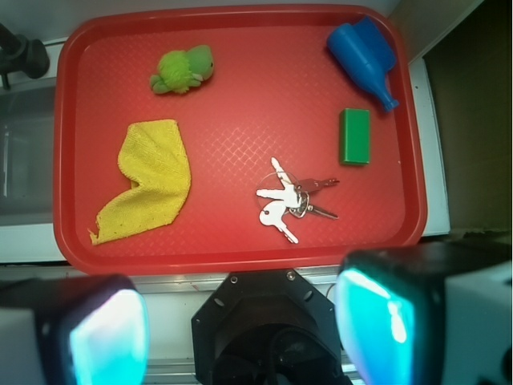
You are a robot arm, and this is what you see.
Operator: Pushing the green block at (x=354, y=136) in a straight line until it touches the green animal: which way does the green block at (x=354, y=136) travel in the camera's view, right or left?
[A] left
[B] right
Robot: A
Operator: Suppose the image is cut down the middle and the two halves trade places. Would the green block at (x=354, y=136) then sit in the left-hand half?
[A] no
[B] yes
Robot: B
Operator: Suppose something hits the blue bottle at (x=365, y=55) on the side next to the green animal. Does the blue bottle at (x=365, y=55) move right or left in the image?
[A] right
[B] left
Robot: A
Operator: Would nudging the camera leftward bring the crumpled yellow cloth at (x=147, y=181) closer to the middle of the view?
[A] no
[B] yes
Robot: B
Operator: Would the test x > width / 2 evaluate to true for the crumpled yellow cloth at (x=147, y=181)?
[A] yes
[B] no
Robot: B
